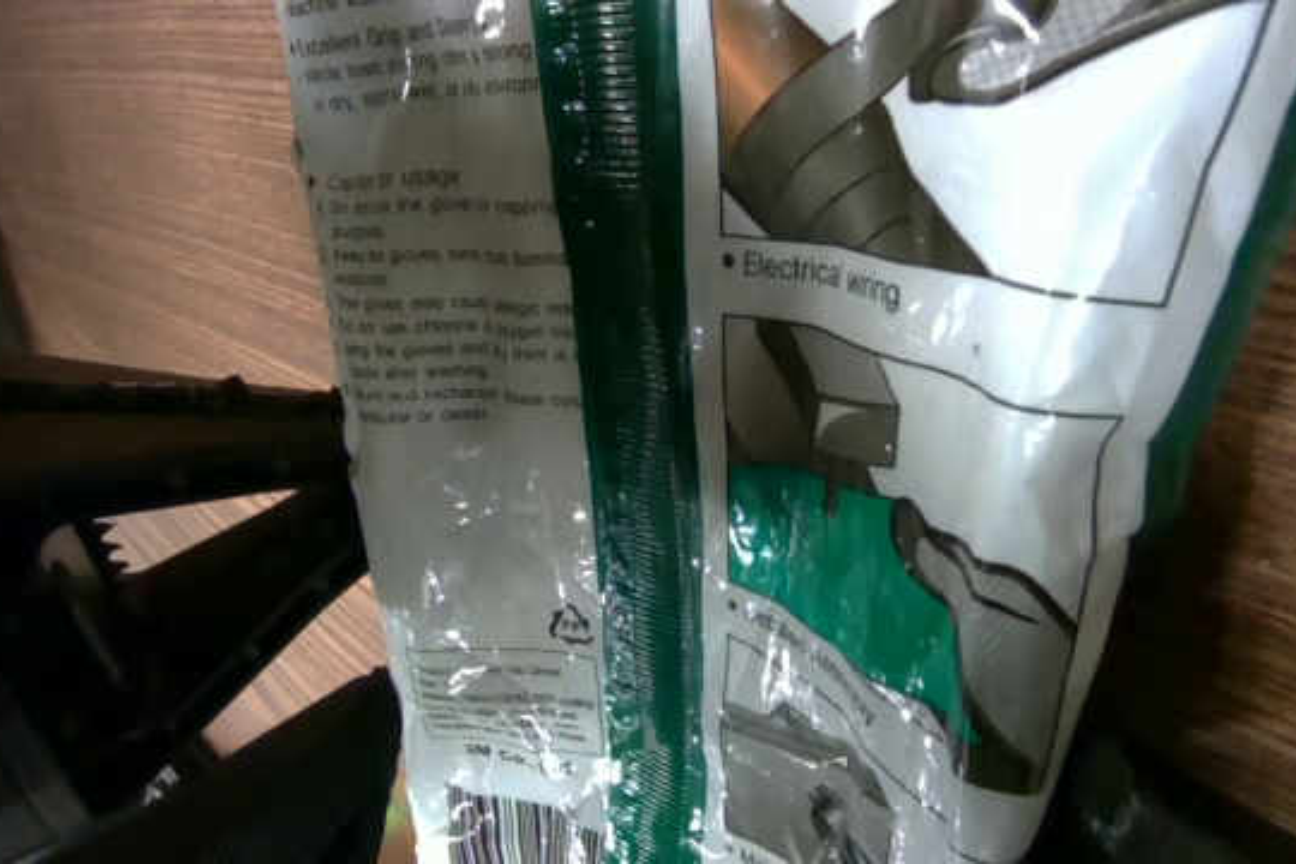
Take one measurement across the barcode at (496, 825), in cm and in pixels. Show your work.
Actual span: about 2.3 cm
Endpoints: (452, 825), (577, 825)
Span in pixels = 577 - 452 = 125 px
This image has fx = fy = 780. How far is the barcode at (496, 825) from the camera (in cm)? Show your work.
Distance = focal length * actual span / span in pixels = 780 * 2.3 / 125 = 14.4 cm
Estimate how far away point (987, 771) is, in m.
0.083
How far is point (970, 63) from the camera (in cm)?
6.5
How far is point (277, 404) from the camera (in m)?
0.135
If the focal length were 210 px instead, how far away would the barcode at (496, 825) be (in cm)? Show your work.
Distance = focal length * actual span / span in pixels = 210 * 2.3 / 125 = 3.9 cm
